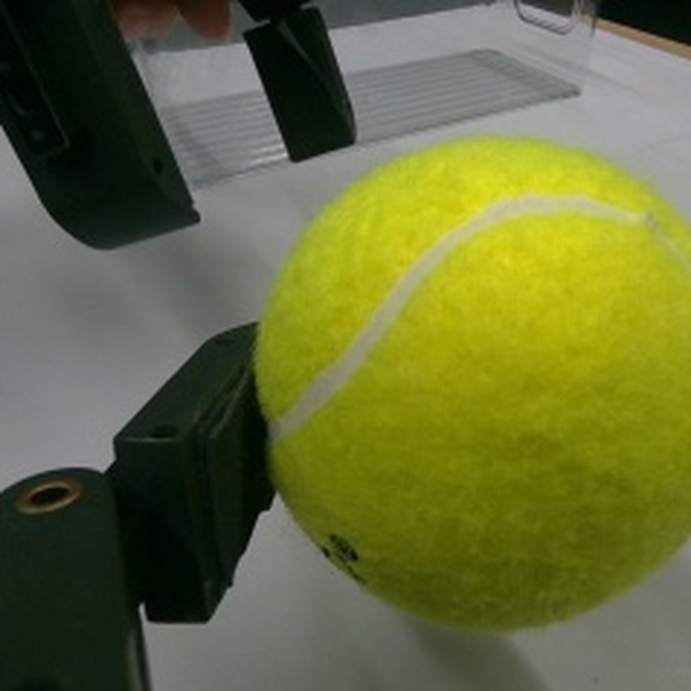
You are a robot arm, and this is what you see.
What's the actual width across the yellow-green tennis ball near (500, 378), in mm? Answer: 48 mm
